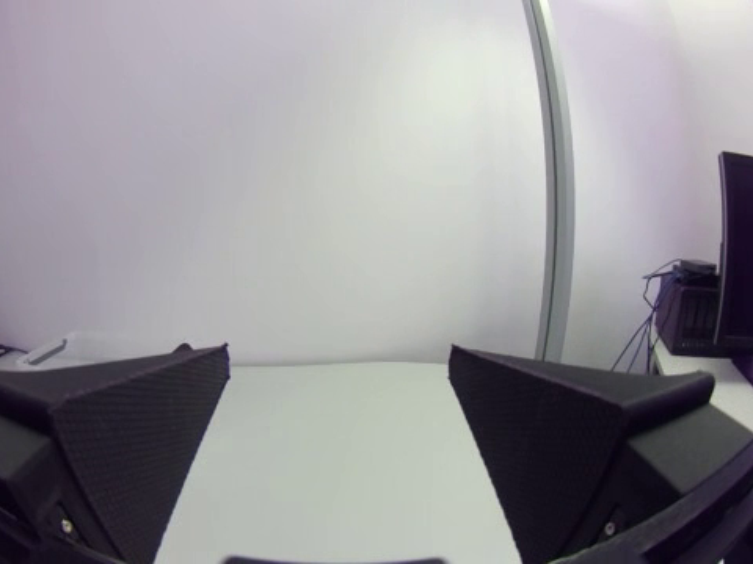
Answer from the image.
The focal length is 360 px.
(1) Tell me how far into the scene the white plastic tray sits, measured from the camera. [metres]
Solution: roughly 0.522 m
